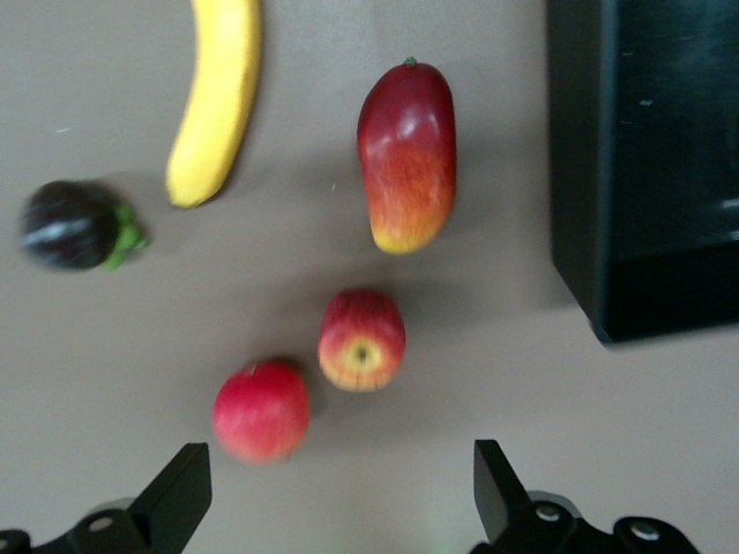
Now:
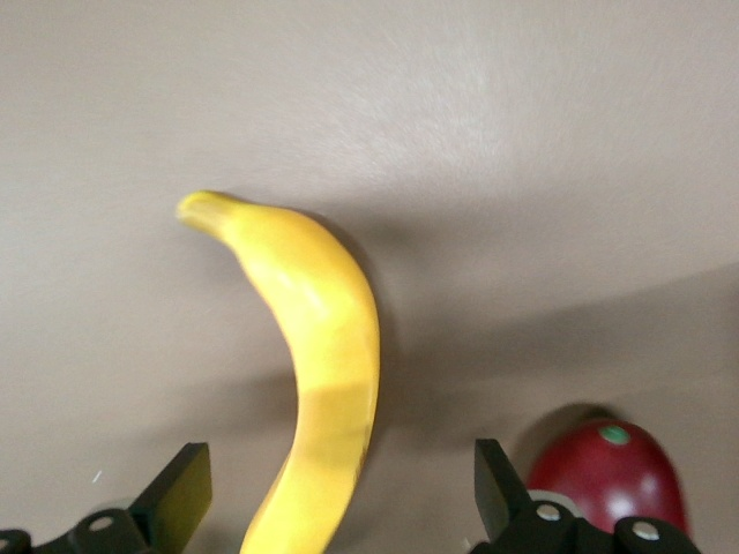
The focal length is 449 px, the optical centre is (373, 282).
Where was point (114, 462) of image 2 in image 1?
[76, 115]
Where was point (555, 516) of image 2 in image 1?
on the gripper
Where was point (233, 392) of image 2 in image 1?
[160, 55]
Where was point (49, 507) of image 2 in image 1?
[31, 153]
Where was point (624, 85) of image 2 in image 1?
out of view
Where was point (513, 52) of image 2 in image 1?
out of view
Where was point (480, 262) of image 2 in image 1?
out of view
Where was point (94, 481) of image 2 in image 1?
[62, 132]
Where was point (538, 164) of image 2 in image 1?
out of view
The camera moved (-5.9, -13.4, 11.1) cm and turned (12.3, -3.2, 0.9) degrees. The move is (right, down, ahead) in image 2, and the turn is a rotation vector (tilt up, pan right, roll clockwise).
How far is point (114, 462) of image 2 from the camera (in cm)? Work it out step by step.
In image 1: (76, 115)
Lens distortion: small
Without the rotation = (76, 115) rotated by (-12.3, 3.2, -0.9) degrees = (123, 226)
Shift in y = 226 - 462 = -236 px
Pixels from centre = 226 - 282 = -56 px
Depth = (focal length * move down - pixels from centre * move ahead) / shift = (449 * (-13.4) - (-56) * 11.1) / (-236) = (-6016.6 - (-621.6)) / (-236) = -5395 / (-236) = 22.9 cm
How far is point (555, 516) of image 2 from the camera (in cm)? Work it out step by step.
In image 1: it moves with the camera, so can't triangulate
Depth by eye ≈ 10.2 cm
